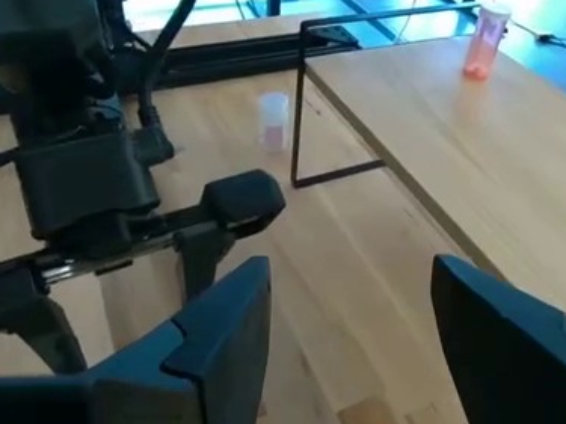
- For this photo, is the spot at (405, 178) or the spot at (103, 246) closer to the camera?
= spot at (103, 246)
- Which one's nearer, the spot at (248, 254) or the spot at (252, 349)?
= spot at (252, 349)
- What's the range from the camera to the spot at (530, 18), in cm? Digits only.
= 289.5
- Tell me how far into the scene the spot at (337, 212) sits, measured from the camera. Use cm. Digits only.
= 49.5
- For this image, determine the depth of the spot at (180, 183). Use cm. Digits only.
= 51.5
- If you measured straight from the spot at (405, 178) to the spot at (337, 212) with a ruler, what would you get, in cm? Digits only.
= 17.7
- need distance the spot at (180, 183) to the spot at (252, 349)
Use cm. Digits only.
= 44.4
